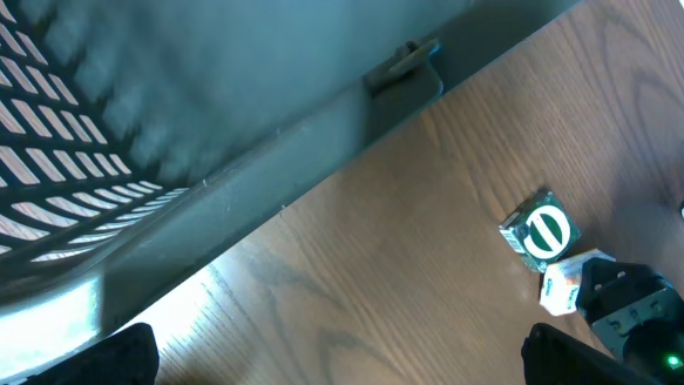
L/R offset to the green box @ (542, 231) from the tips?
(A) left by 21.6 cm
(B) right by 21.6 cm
B
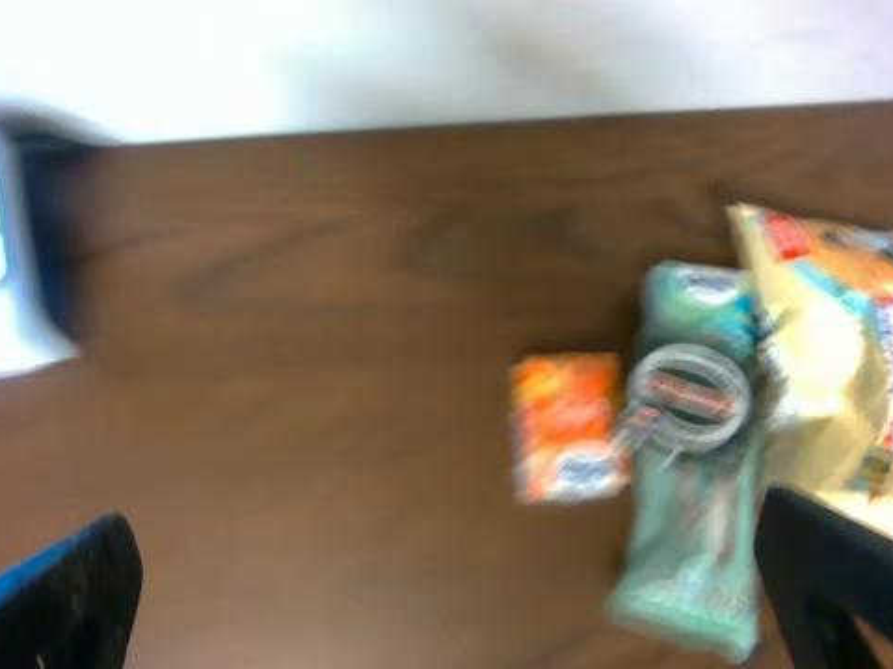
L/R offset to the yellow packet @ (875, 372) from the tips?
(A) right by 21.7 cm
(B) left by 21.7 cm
A
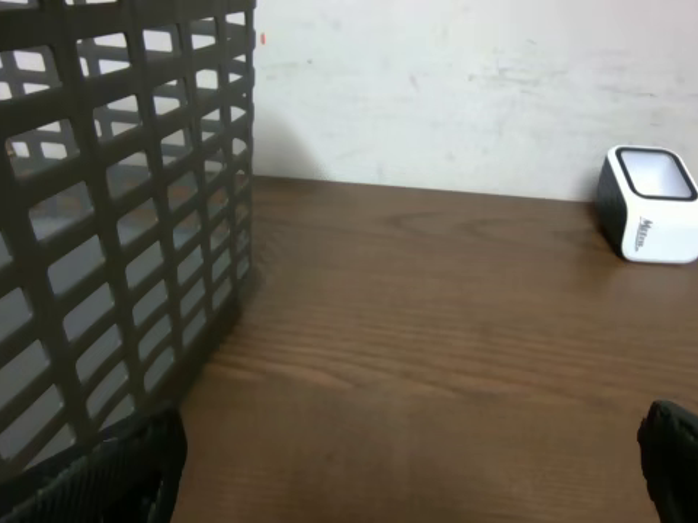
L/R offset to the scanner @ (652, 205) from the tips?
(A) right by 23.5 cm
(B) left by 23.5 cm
A
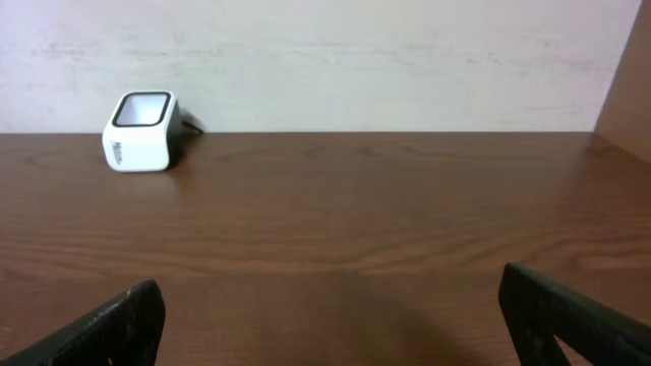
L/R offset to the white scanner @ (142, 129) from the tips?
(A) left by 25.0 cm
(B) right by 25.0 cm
A
